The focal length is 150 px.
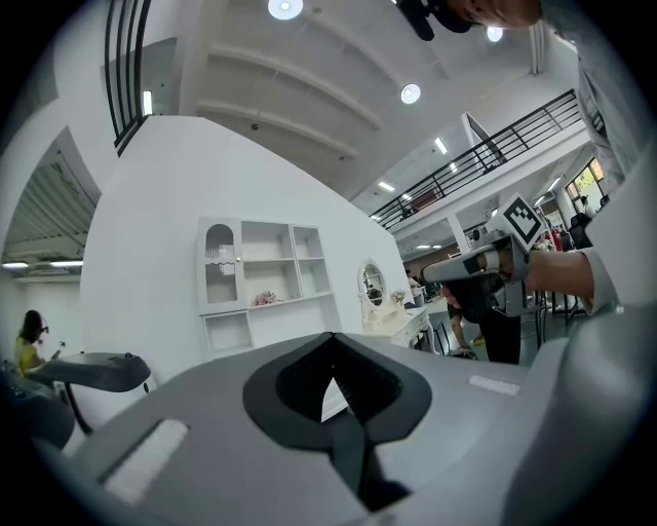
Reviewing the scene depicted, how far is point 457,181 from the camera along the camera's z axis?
10.546ft

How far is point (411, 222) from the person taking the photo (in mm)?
4028

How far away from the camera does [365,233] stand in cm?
223.4

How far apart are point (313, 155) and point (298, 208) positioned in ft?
12.672

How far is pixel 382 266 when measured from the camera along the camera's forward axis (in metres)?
2.232

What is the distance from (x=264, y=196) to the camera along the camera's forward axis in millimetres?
1417

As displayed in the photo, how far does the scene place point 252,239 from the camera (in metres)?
1.236

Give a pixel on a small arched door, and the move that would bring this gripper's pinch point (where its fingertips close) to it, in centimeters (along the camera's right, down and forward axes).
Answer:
(220, 266), offset (-69.0, -2.4, 72.8)

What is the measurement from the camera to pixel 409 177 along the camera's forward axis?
492.4 centimetres

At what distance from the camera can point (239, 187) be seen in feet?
4.200

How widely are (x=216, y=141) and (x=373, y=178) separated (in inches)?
188.44

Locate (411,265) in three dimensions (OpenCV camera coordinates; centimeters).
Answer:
(354.8, 16.7, 638.0)

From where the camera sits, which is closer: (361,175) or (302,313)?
(302,313)

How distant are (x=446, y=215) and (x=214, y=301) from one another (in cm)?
459.9

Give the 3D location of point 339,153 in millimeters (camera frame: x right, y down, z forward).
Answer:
(279, -3517, 4424)

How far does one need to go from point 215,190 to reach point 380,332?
2.050 m

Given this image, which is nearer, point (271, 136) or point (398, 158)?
point (271, 136)
